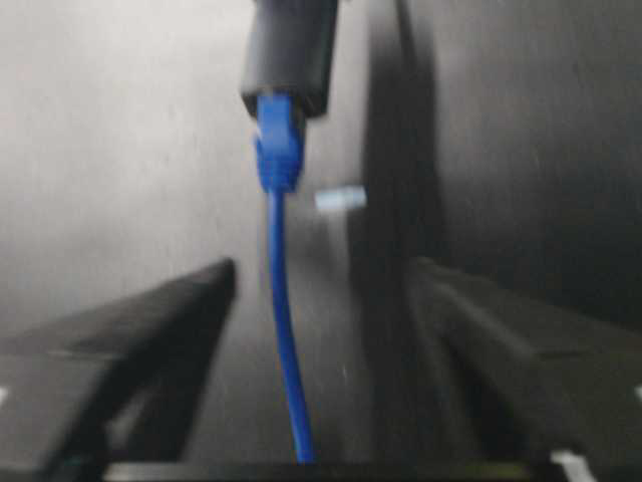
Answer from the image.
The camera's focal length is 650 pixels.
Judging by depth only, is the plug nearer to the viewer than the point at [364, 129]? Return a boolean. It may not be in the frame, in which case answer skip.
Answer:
true
